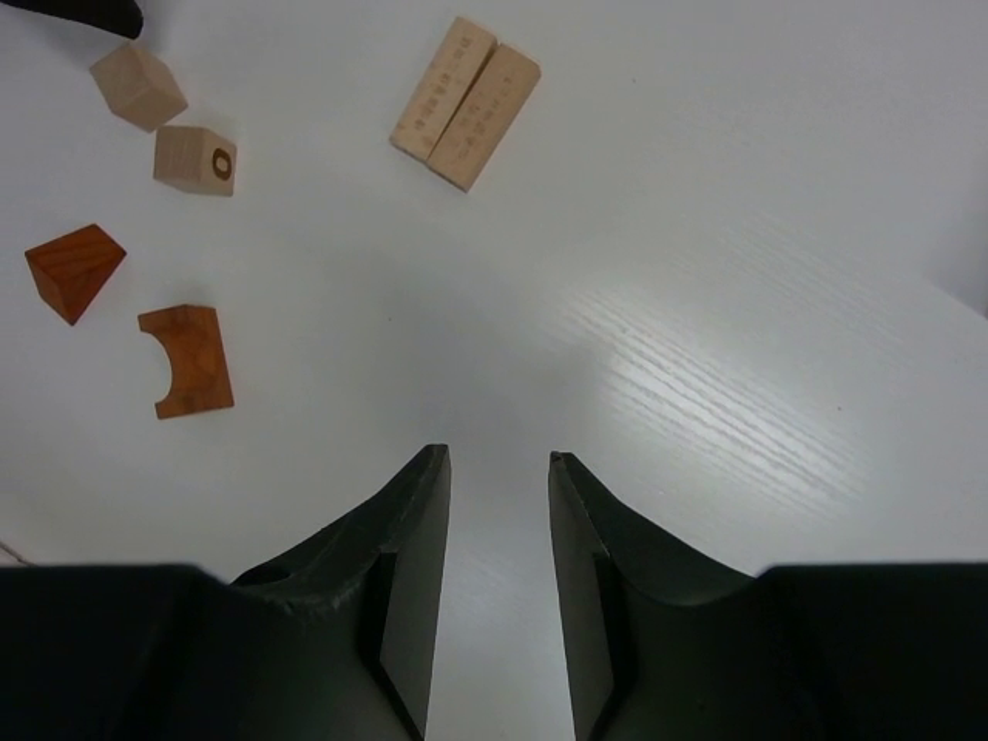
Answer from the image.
Q1. If you nudge a selection box from the pale block @ (468, 45) to the small reddish-brown block @ (70, 266) on this image using arrow keys, do you press right or left?
A1. Left

Q2. Which way should the wrist camera pan, right or left, to bring the small reddish-brown block @ (70, 266) to the middle of the image?
A2. Left

